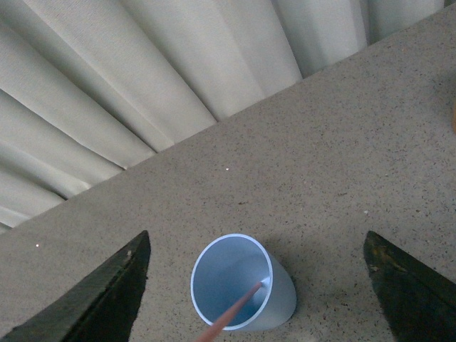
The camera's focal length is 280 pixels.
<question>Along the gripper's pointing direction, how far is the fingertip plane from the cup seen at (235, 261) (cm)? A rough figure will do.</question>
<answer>13</answer>
